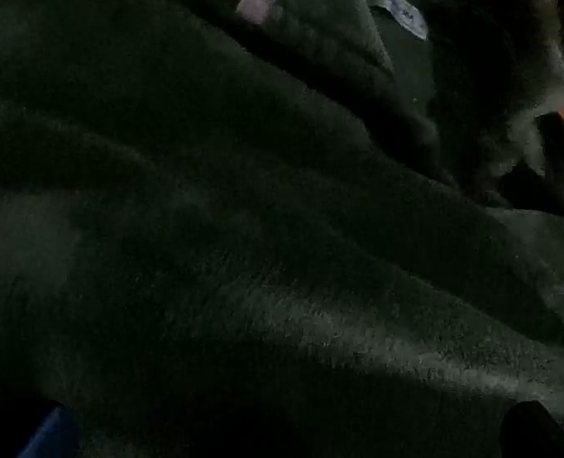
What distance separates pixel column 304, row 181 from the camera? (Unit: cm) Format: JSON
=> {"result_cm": 17.7}
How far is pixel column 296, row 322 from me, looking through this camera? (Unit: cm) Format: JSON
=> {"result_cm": 14.6}
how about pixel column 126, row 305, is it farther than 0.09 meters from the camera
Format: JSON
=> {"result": true}
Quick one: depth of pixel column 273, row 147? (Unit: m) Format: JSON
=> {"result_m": 0.177}
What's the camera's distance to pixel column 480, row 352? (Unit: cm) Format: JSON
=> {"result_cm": 17.9}
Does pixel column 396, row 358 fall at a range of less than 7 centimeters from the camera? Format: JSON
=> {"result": false}
